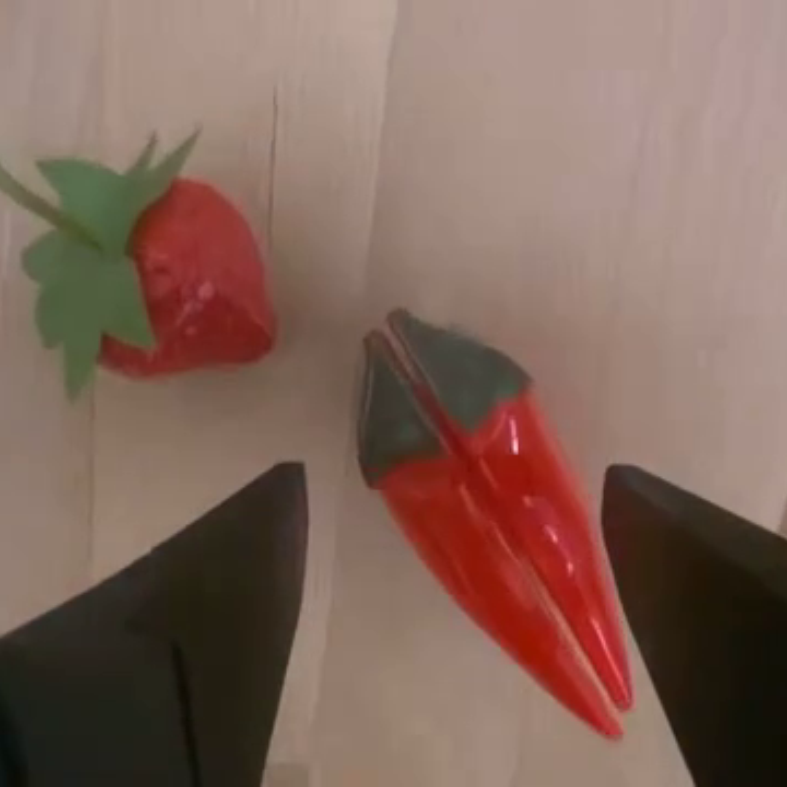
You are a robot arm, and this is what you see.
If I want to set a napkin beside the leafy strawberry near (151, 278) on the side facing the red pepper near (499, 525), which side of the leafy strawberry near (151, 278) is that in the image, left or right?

right

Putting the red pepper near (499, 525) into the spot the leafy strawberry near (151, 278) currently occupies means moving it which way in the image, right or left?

left

